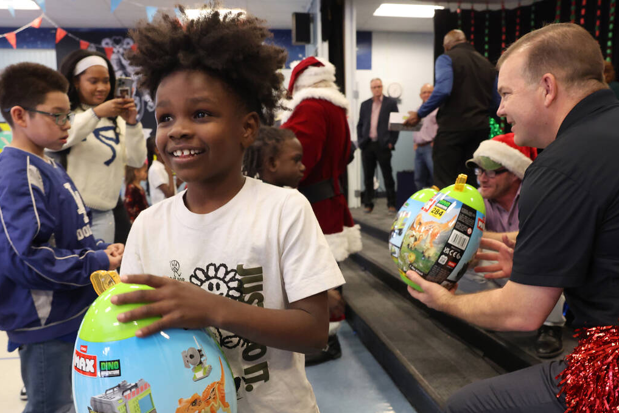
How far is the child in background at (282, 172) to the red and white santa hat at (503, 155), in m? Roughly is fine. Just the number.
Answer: 0.8
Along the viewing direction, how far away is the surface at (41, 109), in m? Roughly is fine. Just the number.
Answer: 1.8
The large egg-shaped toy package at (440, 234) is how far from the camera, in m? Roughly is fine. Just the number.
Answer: 1.7
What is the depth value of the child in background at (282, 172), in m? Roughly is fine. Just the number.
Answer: 2.3
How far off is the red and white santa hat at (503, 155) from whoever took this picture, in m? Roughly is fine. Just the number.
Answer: 2.3
